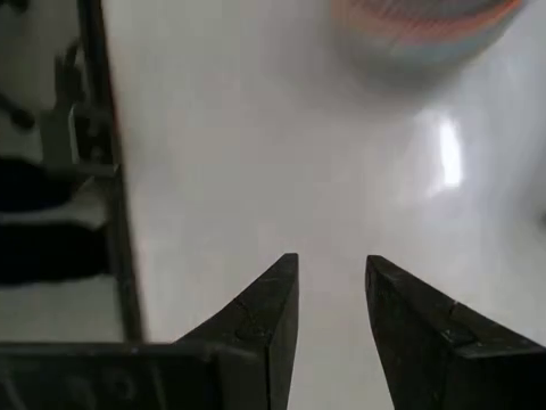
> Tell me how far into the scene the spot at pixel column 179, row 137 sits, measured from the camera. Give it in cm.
30.6 centimeters or so.
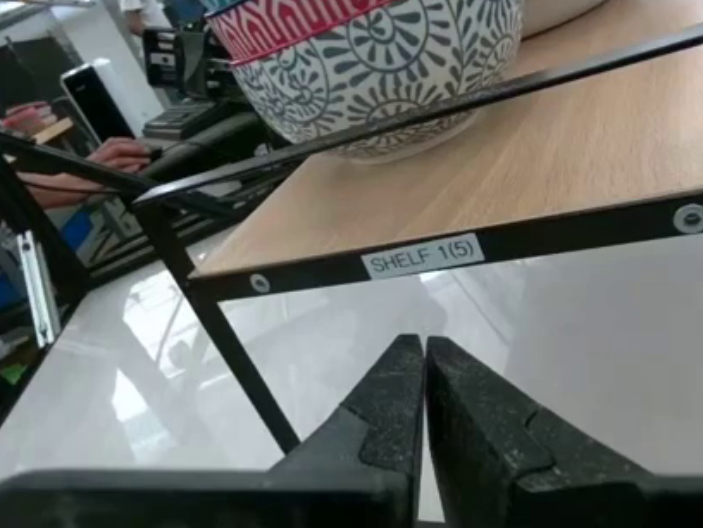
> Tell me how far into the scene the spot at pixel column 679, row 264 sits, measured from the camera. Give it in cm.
32.4 centimeters or so.
